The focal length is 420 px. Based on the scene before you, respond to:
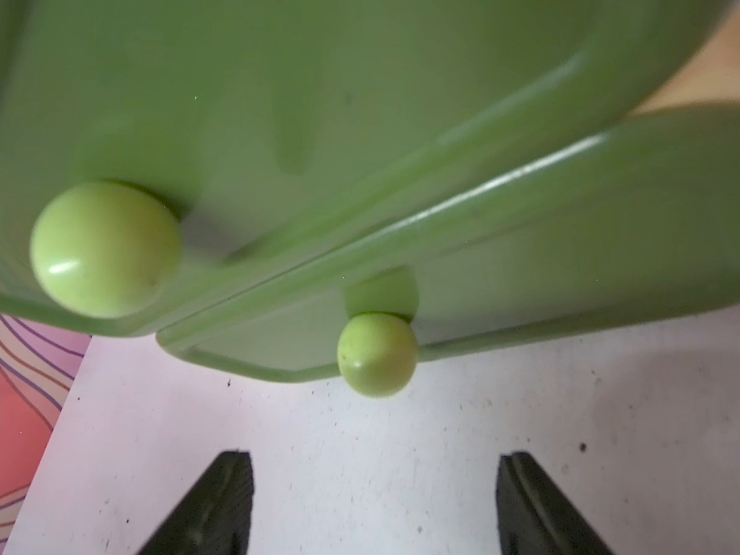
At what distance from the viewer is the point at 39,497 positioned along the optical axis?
1.617ft

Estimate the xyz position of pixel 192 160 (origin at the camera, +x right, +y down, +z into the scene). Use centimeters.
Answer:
(-2.9, -1.8, 6.8)

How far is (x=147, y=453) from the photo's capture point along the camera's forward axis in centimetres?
33.0

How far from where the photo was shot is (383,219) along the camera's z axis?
0.250ft

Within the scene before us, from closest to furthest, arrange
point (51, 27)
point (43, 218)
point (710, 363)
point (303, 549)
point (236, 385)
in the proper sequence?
1. point (51, 27)
2. point (43, 218)
3. point (710, 363)
4. point (303, 549)
5. point (236, 385)

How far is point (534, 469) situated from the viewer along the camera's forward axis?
8.6 centimetres

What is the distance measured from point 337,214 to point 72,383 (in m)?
0.681

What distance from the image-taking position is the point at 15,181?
0.074 m

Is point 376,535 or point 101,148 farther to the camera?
point 376,535

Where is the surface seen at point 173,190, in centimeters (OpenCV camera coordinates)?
(-3.6, -1.5, 7.6)

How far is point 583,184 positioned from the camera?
60 mm

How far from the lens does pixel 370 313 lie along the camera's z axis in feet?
0.402

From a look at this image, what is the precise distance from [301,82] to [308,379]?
162mm

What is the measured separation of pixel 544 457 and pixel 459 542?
38 millimetres

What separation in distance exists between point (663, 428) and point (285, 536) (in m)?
0.158

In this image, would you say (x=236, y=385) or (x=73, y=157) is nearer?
(x=73, y=157)

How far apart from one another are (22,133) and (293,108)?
4.3 centimetres

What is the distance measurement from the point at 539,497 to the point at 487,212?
0.050m

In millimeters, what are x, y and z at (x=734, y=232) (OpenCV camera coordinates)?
(66, -8, 73)

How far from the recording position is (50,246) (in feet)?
0.222

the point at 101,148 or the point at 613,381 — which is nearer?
the point at 101,148

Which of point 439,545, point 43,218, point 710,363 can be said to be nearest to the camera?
point 43,218

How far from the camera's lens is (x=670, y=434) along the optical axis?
4.20 inches
